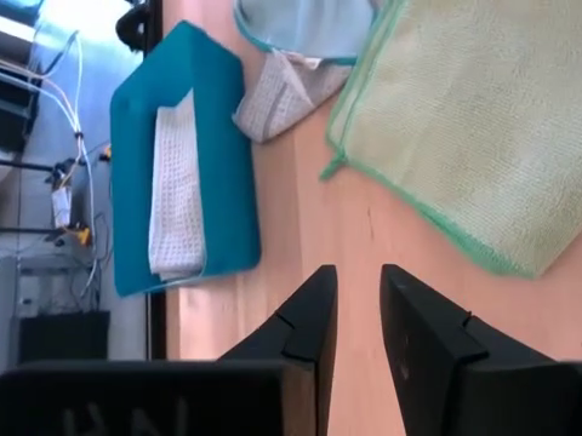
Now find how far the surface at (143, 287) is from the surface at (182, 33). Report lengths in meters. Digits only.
0.275

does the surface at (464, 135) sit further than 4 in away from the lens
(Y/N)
Y

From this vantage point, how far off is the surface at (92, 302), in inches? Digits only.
115.4

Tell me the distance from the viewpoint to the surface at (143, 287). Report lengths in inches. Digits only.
17.9

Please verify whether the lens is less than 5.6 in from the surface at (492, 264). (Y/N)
N

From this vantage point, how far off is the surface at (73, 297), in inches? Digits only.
118.8

